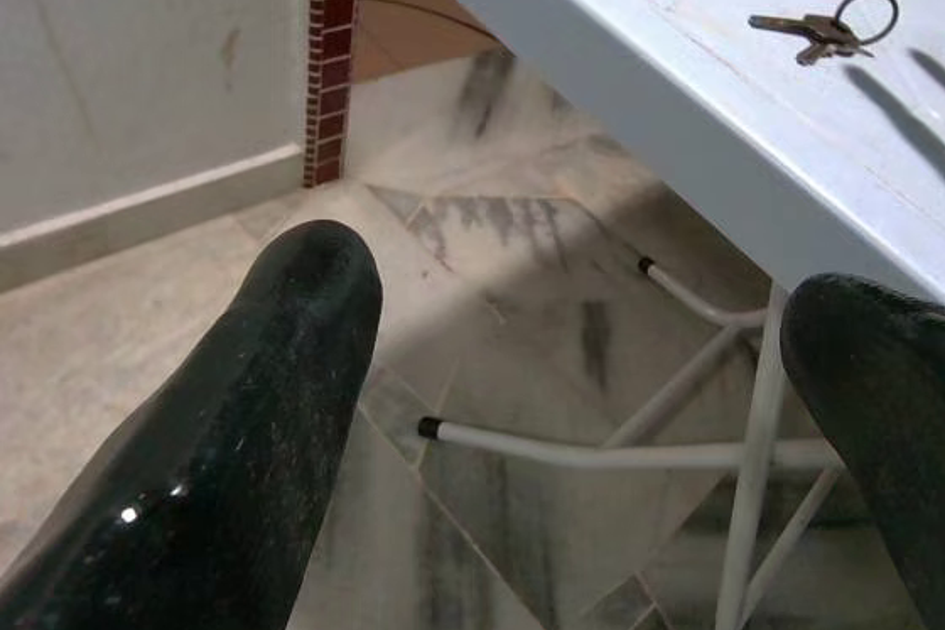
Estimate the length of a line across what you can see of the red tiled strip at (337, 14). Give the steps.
Real span ~ 5.7 cm
Endpoints: (310, 14), (354, 15)
Span in the image = sqrt((354 - 310)**2 + (15 - 14)**2) = 44 px
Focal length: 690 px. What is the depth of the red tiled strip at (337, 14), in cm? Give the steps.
Distance = focal length * real span / span in the image = 690 * 5.7 / 44 = 89.4 cm
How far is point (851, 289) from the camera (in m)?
0.095
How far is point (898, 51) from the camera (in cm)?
33.1
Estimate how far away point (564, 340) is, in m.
1.034
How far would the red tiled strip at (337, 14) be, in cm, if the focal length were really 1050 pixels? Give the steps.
Distance = focal length * real span / span in the image = 1050 * 5.7 / 44 = 136.0 cm
